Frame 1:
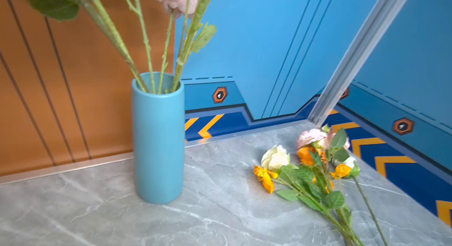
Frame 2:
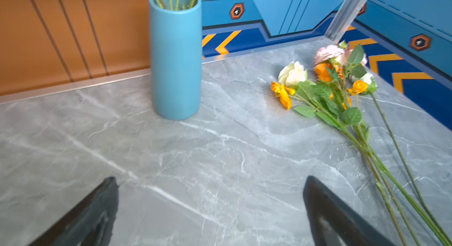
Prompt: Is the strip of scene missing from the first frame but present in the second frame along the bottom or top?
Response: bottom

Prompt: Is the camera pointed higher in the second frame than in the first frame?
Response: no

